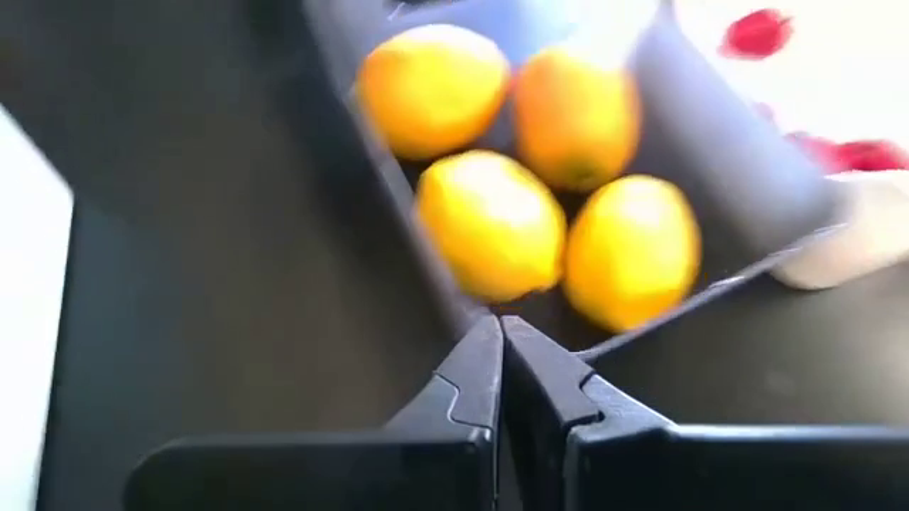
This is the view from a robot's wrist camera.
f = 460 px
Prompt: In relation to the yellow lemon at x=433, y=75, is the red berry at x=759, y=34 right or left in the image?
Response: Right

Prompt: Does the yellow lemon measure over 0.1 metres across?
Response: No

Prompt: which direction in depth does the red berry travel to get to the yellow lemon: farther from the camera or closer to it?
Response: Closer

